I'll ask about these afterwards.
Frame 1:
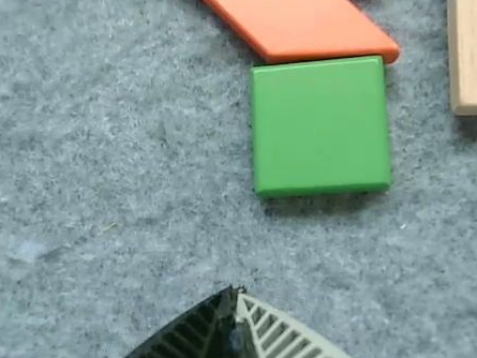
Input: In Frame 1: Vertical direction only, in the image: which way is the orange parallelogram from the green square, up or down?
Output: up
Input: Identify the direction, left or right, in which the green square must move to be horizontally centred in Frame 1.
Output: left
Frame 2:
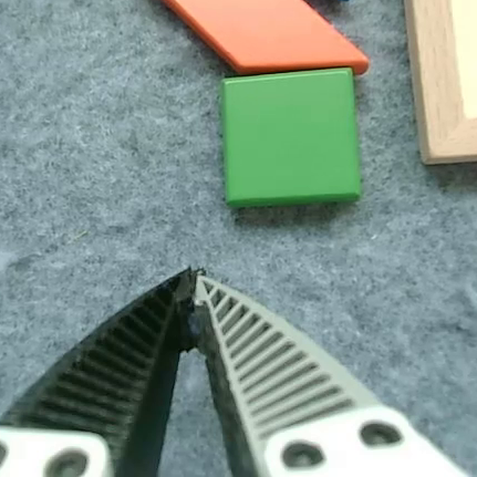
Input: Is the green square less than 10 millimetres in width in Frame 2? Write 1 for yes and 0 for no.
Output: 0
